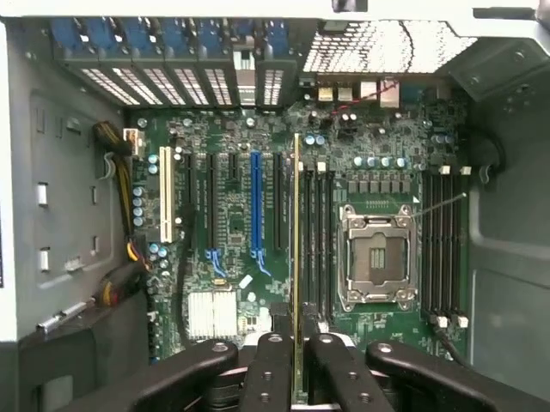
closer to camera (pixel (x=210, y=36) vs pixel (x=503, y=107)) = Pixel (x=210, y=36)
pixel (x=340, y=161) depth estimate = 0.325m
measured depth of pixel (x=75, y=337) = 0.197m
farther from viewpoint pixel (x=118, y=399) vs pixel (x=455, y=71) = Pixel (x=455, y=71)
